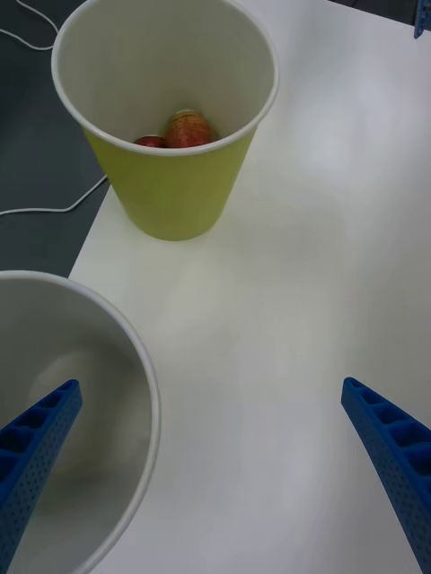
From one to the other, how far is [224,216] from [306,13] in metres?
0.503

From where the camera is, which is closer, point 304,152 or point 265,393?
point 265,393

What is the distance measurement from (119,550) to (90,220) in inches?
45.48

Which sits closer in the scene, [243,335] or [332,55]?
[243,335]

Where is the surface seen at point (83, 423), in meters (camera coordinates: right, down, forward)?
(-0.165, 0.171, 0.443)

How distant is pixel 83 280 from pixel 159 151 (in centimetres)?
26.7

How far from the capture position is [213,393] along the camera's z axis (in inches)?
18.26

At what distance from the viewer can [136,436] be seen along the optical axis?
43.6 centimetres

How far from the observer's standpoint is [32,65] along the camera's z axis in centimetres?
157.2

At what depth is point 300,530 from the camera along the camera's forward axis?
422 millimetres

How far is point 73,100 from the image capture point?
1.054 feet

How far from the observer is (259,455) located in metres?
0.445

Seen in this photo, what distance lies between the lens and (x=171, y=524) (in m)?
0.413

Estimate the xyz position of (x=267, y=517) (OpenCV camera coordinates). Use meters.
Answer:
(0.064, 0.277, 0.423)

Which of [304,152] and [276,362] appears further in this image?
[304,152]

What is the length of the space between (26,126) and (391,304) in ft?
5.176

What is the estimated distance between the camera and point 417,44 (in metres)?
0.705

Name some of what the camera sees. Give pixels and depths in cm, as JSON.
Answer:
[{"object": "green bin", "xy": [171, 192], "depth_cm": 36.4}]
